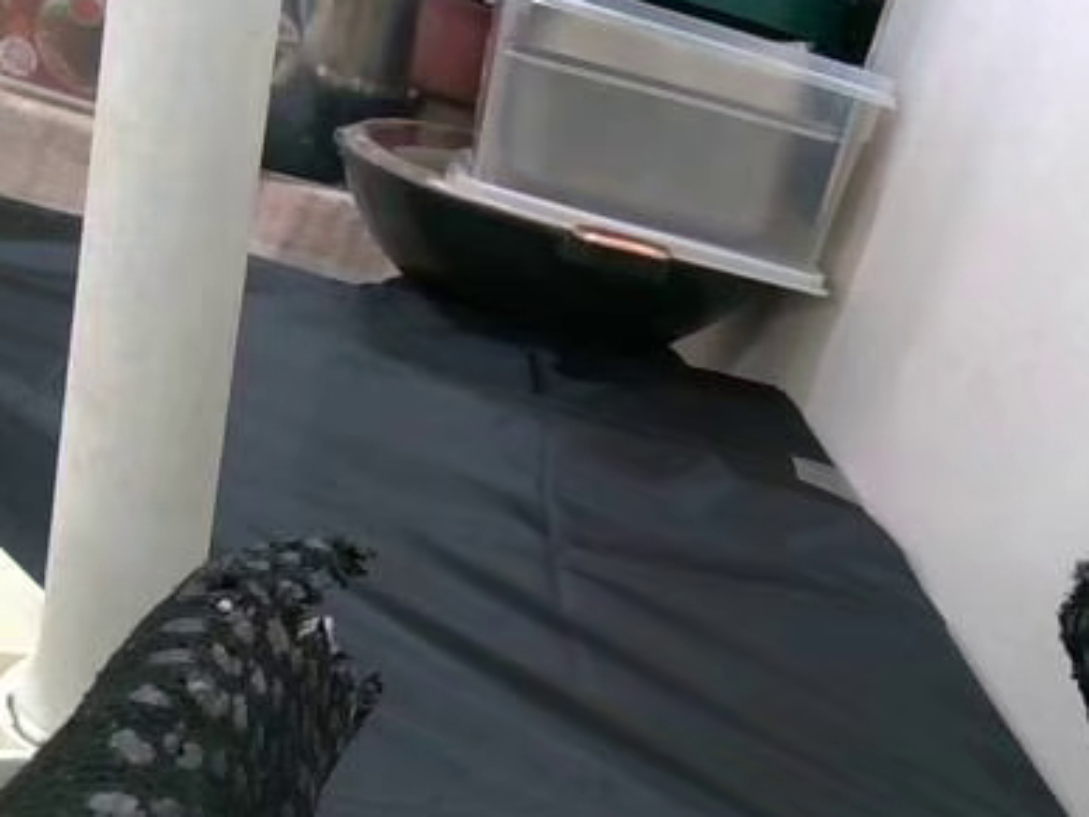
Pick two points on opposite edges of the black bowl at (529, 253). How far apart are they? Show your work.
Actual size ≈ 30.4 cm
Edge pixels: (345, 162), (690, 333)
Apparent size = √((690 - 345)² + (333 - 162)²) = 385 px
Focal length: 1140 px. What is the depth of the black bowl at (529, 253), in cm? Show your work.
Distance from the camera = focal length · actual size / apparent size = 1140 · 30.4 / 385 = 90.0 cm
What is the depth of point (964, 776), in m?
0.457
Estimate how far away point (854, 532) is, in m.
0.677
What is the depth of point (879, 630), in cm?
56.1
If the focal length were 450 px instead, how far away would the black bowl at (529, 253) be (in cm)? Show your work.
Distance from the camera = focal length · actual size / apparent size = 450 · 30.4 / 385 = 35.5 cm
